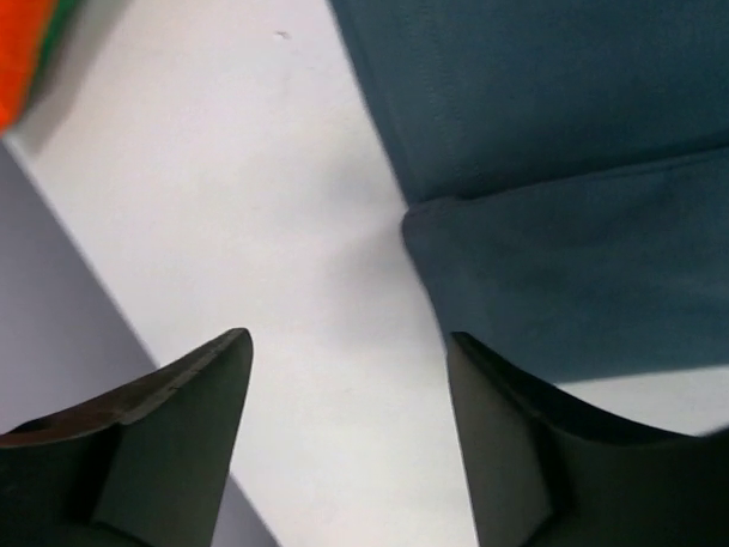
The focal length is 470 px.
1. whether the surface at (261, 170) is farther from the viewer than the surface at (419, 502)
(Y/N)
N
2. How far from the camera would you say the surface at (393, 303) is? Report lengths in millimetres. Leave out the unit.
208
3. Is the surface at (321, 43) less than 300 mm away from where the picture was taken? (Y/N)
Y
4. Is the surface at (692, 486) more than 20 mm from where the picture was taken? (Y/N)
Y
5. Please report the distance between the lens and the surface at (486, 30). Report lengths in millimetres. Leave out the unit.
145
